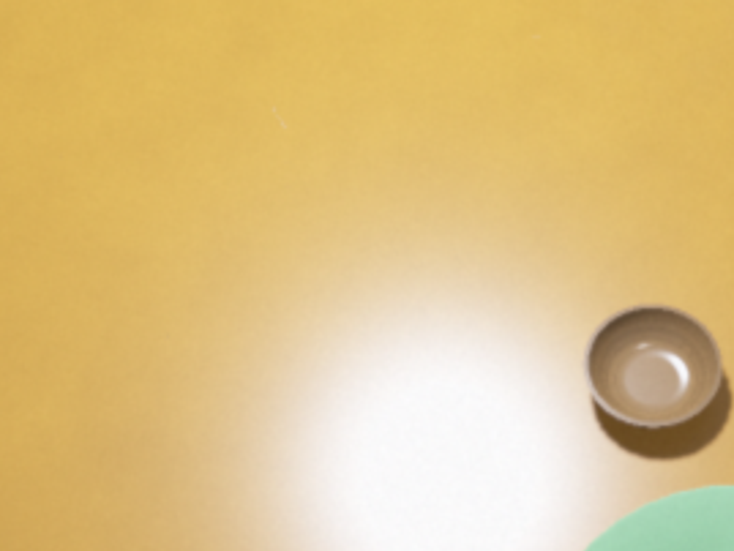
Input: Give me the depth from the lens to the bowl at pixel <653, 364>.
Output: 1.158 m.
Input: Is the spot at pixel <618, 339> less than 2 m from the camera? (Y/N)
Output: Y.
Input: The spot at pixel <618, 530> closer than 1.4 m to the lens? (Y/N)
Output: Y.
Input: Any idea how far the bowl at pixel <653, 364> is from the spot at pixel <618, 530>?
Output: 0.124 m.
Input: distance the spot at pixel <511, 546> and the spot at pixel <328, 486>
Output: 0.117 m.
